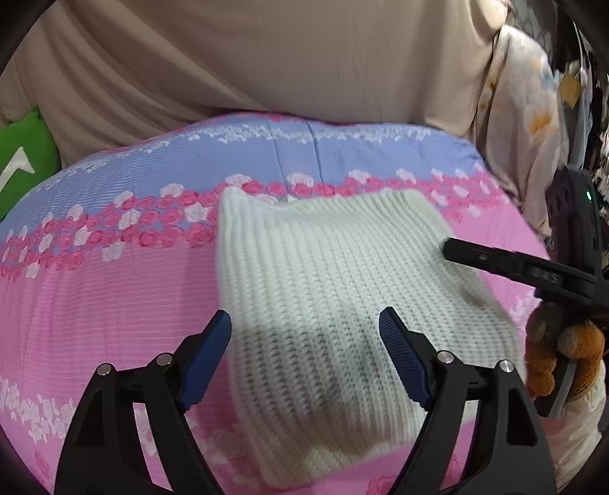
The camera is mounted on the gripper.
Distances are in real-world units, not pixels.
How far is it from the point at (167, 198) over to the point at (146, 260)?
=> 10.5cm
Is distance camera to the point at (146, 260) smaller than 10cm? Write 1 for yes and 0 for no.
=> 0
The point at (128, 360) or the point at (187, 380): which one is farther away from the camera?
=> the point at (128, 360)
